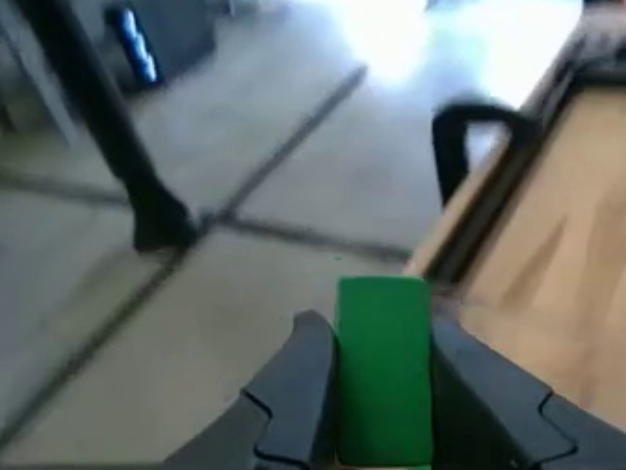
**So how far away from us is pixel (435, 75) in this picture?**
2.64 m

**Who is nearer to the camera, pixel (4, 435) or pixel (500, 60)?**
pixel (4, 435)

**Tell me how far into the scene pixel (482, 355) sits, measured from the camera.**
0.09 m

**Estimate how far from the lens pixel (313, 197) is.**
2.15 m

**Kindly provide the distance between pixel (4, 435) and pixel (435, 75).**
2.12 m

**From where this photo was taken, how far away is pixel (216, 287)?**
1.89 m

